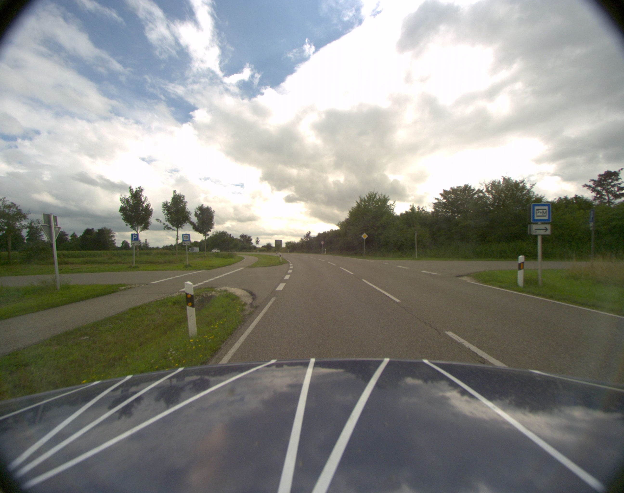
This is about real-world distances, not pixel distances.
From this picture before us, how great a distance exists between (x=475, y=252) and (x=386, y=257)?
28.9 feet

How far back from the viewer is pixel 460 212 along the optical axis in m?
25.2

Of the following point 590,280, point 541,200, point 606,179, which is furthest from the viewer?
point 606,179

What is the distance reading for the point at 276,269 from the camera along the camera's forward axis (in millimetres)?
17907

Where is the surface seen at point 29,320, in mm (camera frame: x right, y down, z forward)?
(-7811, 1970, 6026)

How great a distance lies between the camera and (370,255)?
3116 cm

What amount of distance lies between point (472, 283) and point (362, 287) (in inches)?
177

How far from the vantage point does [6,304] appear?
24.6 ft

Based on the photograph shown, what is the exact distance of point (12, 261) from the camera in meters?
17.4

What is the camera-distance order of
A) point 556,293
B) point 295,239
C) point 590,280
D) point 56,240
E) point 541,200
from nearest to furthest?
1. point 556,293
2. point 590,280
3. point 56,240
4. point 541,200
5. point 295,239

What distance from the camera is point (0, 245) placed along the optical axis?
17.4 m

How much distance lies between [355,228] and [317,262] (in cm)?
1236

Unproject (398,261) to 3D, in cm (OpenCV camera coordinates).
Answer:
(735, 112, 1899)

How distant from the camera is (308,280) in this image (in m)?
11.3

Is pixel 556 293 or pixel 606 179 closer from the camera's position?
pixel 556 293

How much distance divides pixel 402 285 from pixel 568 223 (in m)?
21.1

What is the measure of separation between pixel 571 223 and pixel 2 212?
4564 centimetres

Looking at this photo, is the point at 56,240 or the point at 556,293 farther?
the point at 56,240

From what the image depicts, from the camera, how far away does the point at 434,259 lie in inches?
788

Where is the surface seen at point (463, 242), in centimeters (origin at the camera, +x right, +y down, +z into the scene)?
(1744, -81, 2546)

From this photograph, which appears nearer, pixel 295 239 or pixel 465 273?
pixel 465 273

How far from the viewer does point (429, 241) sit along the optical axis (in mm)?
25712

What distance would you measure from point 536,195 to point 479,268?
44.7ft
